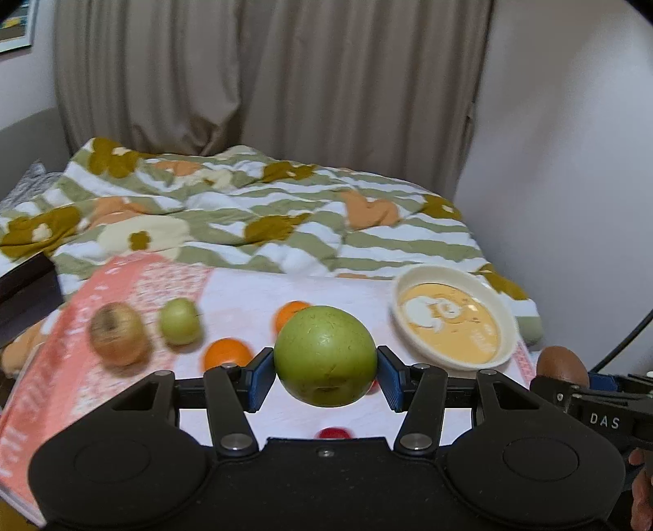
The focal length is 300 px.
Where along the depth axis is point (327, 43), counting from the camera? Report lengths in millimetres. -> 1039 mm or so.
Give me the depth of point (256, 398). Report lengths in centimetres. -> I'd estimate 10.8 cm.
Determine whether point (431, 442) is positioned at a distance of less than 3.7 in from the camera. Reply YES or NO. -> YES
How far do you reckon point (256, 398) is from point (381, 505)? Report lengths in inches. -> Best guess: 2.9 in.
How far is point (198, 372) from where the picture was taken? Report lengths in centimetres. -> Looks like 30.3 cm.
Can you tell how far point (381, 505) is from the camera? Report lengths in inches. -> Maybe 1.7 in.
